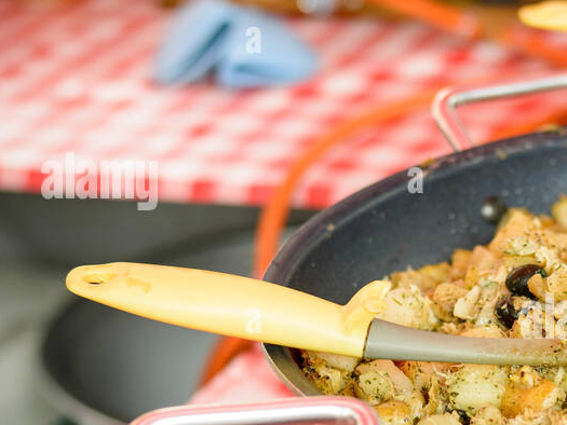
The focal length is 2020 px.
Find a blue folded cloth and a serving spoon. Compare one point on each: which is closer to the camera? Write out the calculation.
Blue folded cloth: pixel (231, 46), depth ≈ 163.7 cm
Serving spoon: pixel (364, 336), depth ≈ 87.4 cm
Comparison: 87.4 < 163.7
Answer: serving spoon
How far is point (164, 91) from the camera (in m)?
1.659
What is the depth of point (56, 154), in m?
1.536
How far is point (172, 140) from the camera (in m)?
1.561
